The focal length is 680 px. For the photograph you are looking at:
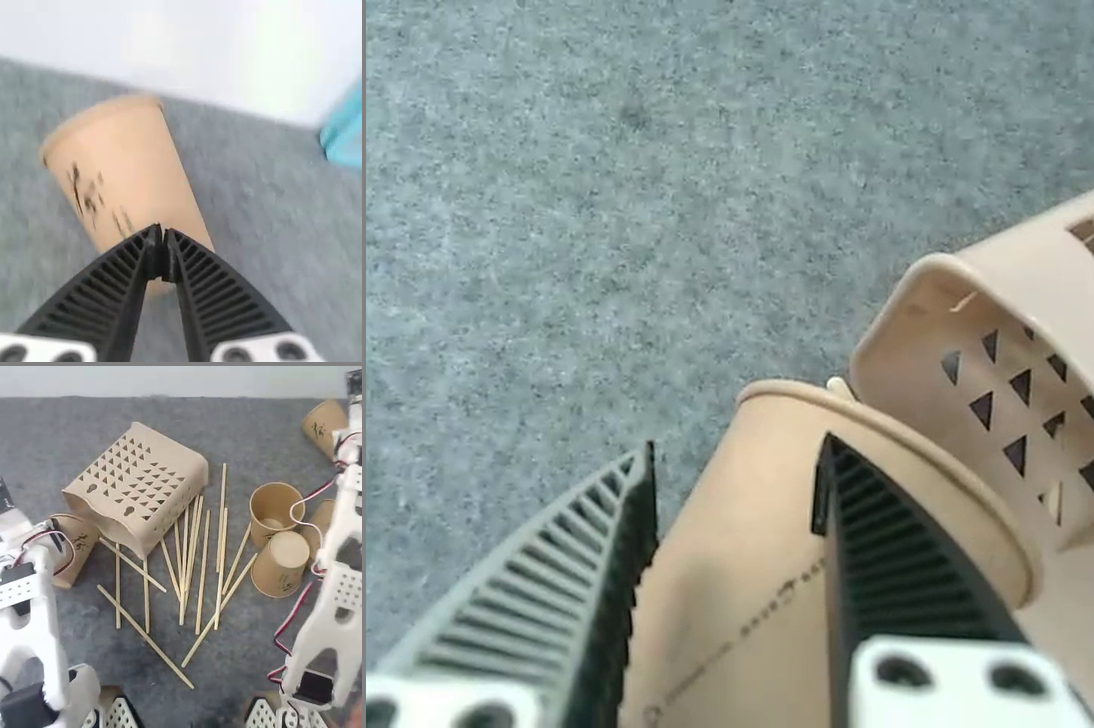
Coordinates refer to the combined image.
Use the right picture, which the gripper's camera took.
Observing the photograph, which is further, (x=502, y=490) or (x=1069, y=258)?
(x=502, y=490)

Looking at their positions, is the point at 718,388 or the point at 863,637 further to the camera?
the point at 718,388

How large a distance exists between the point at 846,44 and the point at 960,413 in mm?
142

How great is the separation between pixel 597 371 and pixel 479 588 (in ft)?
0.35

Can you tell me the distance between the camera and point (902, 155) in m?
0.23

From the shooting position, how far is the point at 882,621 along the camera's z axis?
0.09m

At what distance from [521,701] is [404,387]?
136 millimetres

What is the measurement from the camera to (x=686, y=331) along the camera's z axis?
0.20 metres

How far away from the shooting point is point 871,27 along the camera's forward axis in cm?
25.0

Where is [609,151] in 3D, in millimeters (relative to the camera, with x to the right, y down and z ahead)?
(-39, -68, 221)

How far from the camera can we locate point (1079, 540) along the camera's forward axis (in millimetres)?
183

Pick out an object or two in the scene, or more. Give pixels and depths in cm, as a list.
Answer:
- basket [1074,351]: 12.3 cm

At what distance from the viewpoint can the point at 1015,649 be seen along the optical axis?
78mm

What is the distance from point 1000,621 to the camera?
0.276 ft

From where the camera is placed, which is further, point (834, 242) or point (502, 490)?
point (834, 242)

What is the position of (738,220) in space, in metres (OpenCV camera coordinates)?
(0.003, -0.045, 0.215)

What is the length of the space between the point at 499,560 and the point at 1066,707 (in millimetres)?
72

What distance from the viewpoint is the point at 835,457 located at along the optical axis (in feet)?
0.41
